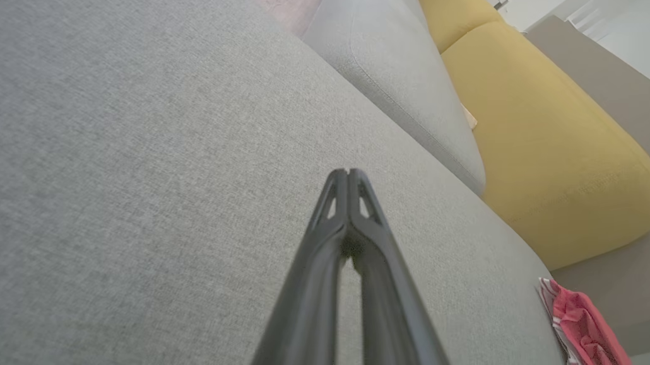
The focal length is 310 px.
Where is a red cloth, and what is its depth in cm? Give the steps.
Pixel: (588, 332)
Edges: (567, 337), (601, 316)
Size in pixels = sqrt((601 - 567)**2 + (337 - 316)**2) = 40 px
Actual size ~ 5.4 cm
Distance from the camera = focal length * actual size / size in pixels = 310 * 5.4 / 40 = 41.9 cm
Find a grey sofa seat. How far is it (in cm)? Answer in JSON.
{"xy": [153, 123], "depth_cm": 17.3}
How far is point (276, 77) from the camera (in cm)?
28.4
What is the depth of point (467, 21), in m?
1.623
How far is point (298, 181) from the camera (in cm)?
22.7
